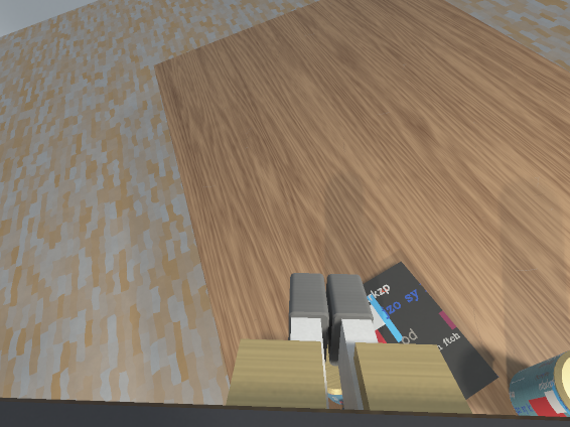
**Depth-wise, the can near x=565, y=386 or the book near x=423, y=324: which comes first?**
Between the can near x=565, y=386 and the book near x=423, y=324, the lens is nearest to the can.

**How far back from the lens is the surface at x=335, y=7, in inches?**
In camera coordinates, the surface at x=335, y=7 has a depth of 37.6 in.

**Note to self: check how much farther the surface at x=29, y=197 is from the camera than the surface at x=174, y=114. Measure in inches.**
The additional distance from the camera to the surface at x=29, y=197, beyond the surface at x=174, y=114, is 46.8 in.

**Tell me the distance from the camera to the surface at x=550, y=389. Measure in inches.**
Seen from the camera, the surface at x=550, y=389 lies at a depth of 11.7 in.

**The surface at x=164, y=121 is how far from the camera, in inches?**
Judging by eye, the surface at x=164, y=121 is 85.4 in from the camera.

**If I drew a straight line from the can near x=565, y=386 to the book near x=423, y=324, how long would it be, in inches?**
In the real scene, the can near x=565, y=386 and the book near x=423, y=324 are separated by 6.4 in, point to point.

